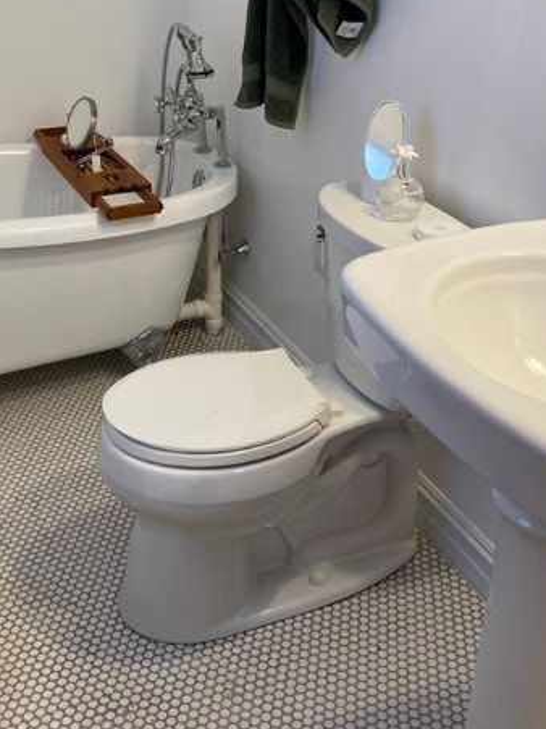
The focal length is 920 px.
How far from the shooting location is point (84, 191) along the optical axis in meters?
2.15

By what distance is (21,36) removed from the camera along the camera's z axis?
97.9 inches

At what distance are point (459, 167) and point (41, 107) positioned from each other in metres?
1.43

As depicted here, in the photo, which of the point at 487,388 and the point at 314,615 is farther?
the point at 314,615

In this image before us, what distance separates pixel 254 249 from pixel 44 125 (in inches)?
28.6

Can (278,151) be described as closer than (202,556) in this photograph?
No

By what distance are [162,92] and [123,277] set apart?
0.61 metres

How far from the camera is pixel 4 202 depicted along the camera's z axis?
2530 millimetres

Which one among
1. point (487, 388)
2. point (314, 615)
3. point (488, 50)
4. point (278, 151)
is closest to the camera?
point (487, 388)

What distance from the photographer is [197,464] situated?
155cm

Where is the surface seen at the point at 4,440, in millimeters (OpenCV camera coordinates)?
(-675, 190, 2292)

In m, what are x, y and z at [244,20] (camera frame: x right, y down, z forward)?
(-0.07, -0.89, 2.31)

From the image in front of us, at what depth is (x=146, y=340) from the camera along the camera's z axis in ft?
7.98

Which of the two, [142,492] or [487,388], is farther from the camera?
[142,492]

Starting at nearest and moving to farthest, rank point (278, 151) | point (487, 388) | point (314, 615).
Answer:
point (487, 388)
point (314, 615)
point (278, 151)

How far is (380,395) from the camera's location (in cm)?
175

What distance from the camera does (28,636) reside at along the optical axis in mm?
1775

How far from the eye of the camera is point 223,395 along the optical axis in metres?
1.66

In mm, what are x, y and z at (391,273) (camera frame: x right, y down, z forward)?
(143, -110, 1120)

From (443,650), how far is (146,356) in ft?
3.61

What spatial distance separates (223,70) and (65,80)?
482mm

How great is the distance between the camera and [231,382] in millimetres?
1700

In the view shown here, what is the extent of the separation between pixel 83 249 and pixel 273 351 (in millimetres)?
597
